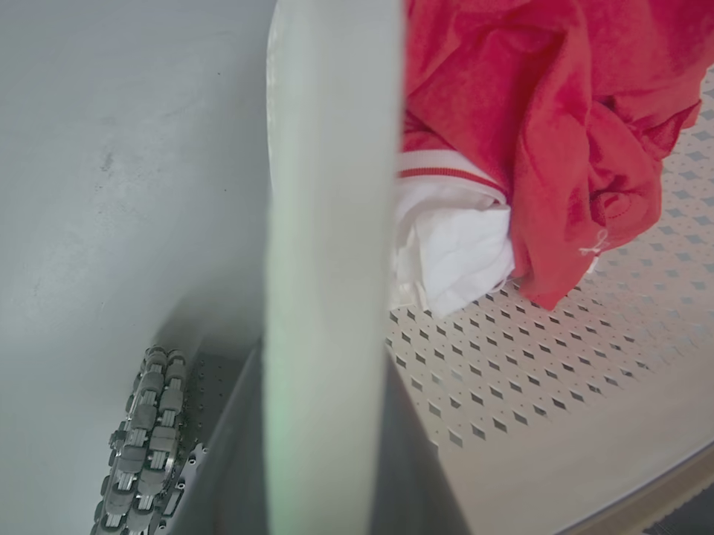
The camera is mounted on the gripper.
[request] what is distance of the floor located at x=42, y=186 to the camera
Measure in centimeters.
[reply] 36.0cm.
[request] What's the range from the camera to the point at x=107, y=197 in centimeters?
[reply] 38.4cm.
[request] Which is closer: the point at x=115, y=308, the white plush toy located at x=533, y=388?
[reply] Not in view.
[request] Could you estimate how far the point at x=158, y=326 is from the camera in centimeters?
[reply] 46.2cm.
